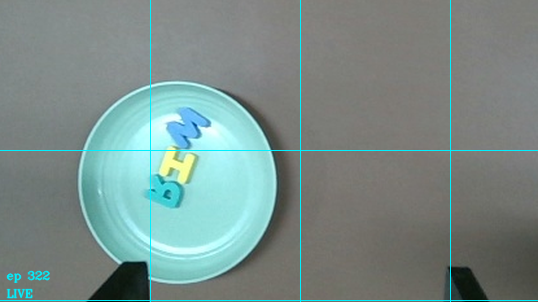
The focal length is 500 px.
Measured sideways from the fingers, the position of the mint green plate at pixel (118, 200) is 20.7 cm to the left.
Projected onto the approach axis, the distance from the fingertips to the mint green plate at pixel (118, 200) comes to 34.4 cm.
